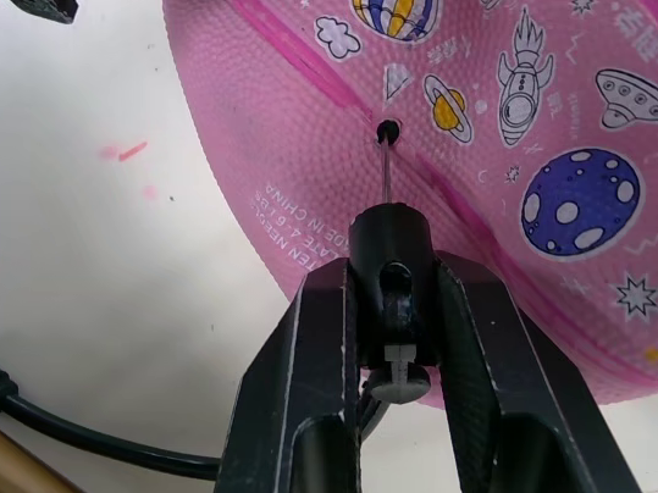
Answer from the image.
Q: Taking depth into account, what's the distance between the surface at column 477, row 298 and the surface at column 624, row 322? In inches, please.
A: Approx. 1.2 in
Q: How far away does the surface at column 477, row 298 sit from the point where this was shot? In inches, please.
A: Approx. 3.0 in
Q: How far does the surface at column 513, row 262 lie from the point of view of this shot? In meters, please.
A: Approx. 0.105 m
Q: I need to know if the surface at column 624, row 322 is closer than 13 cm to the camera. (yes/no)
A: Yes
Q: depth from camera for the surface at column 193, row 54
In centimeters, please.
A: Approx. 12.1 cm
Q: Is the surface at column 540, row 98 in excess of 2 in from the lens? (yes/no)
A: Yes
